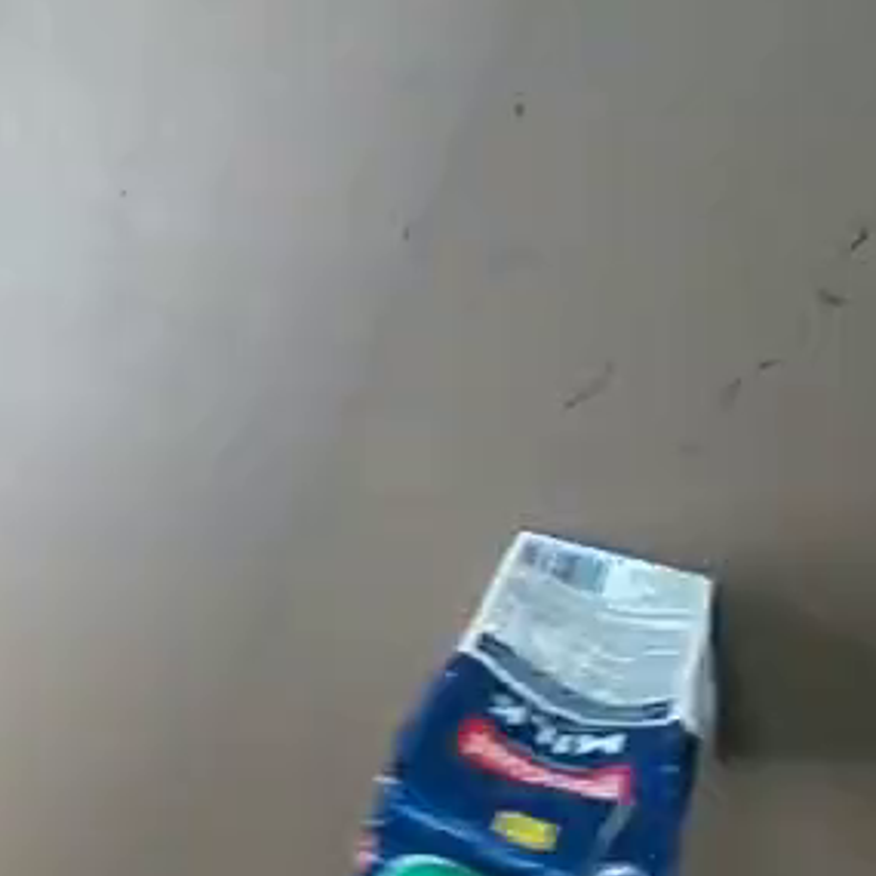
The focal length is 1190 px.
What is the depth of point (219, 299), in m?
0.463
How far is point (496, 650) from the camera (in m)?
0.351
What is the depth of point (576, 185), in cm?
40.6
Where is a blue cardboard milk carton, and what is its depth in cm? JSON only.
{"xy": [520, 843], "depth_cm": 27.2}
